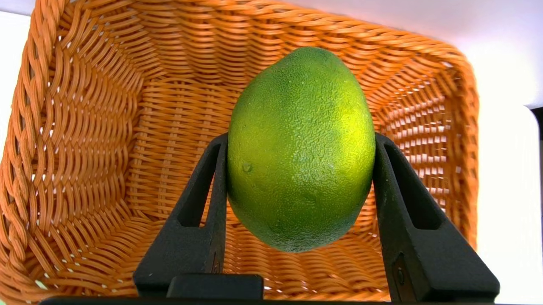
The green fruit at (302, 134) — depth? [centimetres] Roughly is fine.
9
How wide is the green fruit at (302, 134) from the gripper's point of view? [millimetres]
58
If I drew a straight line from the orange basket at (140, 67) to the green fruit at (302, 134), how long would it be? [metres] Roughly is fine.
0.18
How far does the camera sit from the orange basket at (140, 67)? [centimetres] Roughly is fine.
22
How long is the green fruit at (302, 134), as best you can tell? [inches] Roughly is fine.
3
